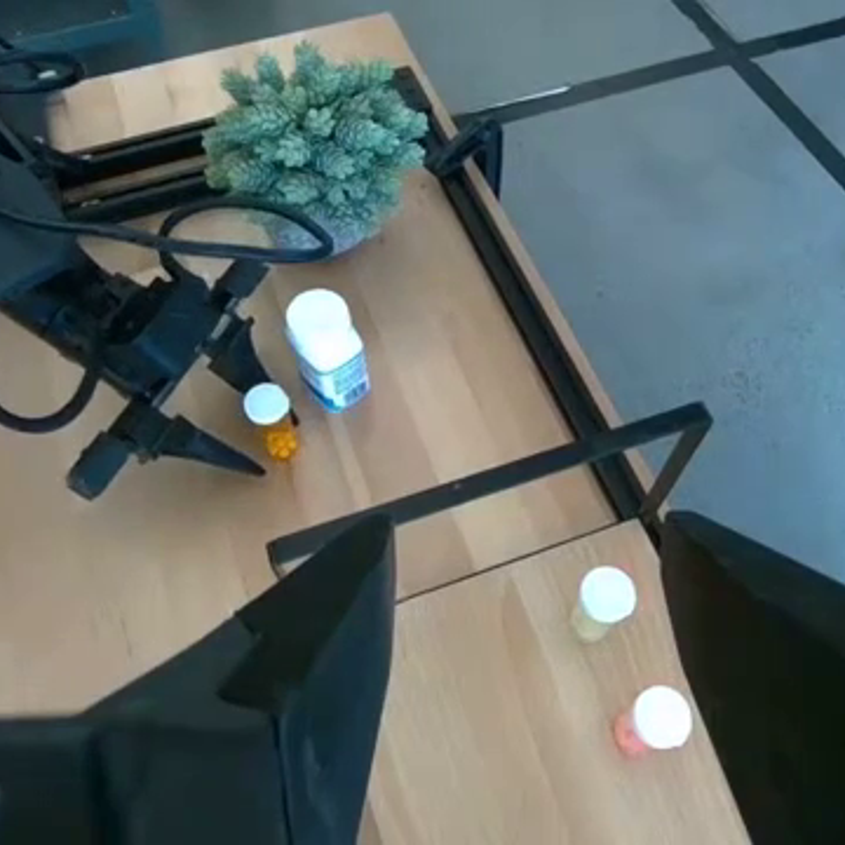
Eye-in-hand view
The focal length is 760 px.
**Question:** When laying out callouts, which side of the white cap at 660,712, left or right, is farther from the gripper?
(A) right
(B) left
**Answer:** A

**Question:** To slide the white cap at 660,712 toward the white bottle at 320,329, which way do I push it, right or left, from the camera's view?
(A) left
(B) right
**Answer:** A

